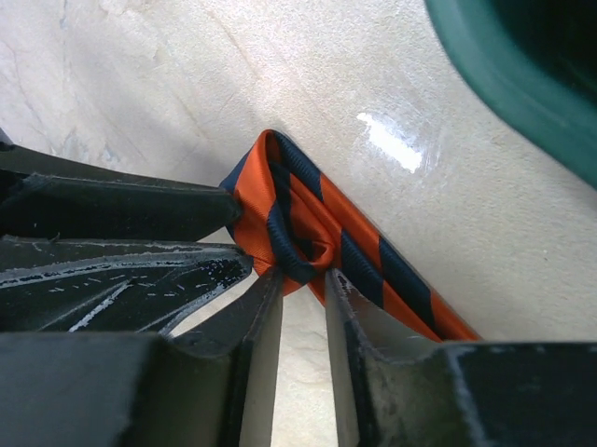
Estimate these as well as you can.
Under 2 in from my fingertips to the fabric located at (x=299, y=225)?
yes

